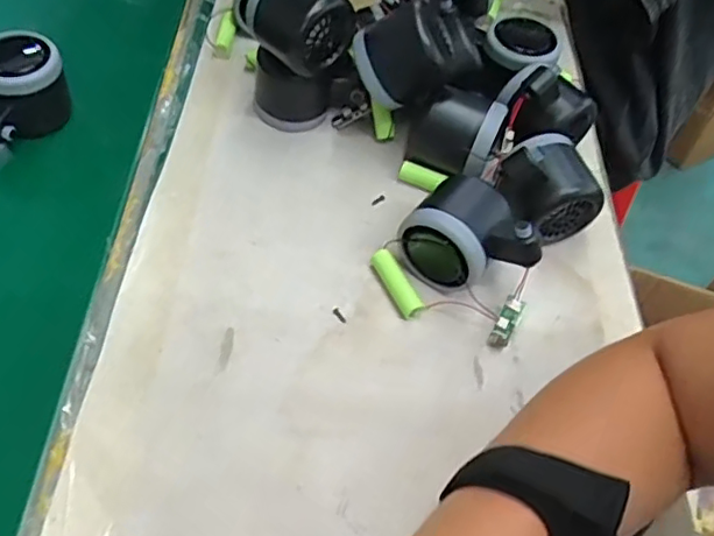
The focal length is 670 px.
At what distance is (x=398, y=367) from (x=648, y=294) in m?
0.61

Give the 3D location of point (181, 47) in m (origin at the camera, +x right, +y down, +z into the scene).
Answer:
(-0.151, -0.190, 0.574)

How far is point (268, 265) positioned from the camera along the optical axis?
1.449 feet

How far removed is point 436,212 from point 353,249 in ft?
0.25

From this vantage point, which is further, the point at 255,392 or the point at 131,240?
the point at 131,240

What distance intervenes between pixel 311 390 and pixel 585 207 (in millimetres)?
214

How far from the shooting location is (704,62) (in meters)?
0.78

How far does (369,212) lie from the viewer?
48.3 cm

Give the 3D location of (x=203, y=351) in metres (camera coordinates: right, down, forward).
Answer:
(-0.091, 0.050, 0.397)

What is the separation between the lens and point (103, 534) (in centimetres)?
33.1

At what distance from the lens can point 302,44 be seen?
447mm

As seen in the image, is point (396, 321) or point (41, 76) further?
point (41, 76)

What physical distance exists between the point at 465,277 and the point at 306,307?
0.329 ft

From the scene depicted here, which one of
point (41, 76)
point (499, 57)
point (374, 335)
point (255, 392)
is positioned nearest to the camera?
point (255, 392)

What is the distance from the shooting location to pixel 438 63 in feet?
1.49

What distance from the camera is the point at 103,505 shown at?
339mm

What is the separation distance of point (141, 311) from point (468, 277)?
0.659 ft

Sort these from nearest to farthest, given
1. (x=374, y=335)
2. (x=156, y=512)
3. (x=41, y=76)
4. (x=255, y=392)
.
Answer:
(x=156, y=512)
(x=255, y=392)
(x=374, y=335)
(x=41, y=76)

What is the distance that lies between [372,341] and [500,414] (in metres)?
0.09

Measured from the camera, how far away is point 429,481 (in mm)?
366

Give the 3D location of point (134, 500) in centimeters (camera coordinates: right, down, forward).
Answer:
(-11.4, 11.9, 34.1)

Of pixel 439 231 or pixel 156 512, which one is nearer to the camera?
pixel 156 512

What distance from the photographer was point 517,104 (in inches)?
18.59
